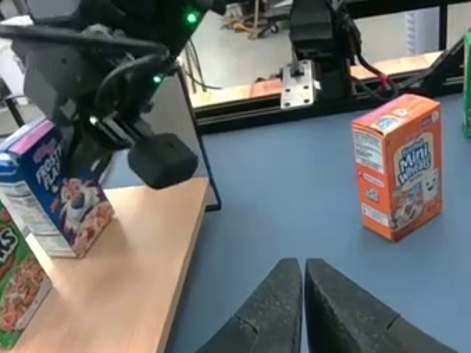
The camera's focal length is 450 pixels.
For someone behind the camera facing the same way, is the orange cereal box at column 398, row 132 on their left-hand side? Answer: no
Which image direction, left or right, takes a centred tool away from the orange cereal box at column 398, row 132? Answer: left
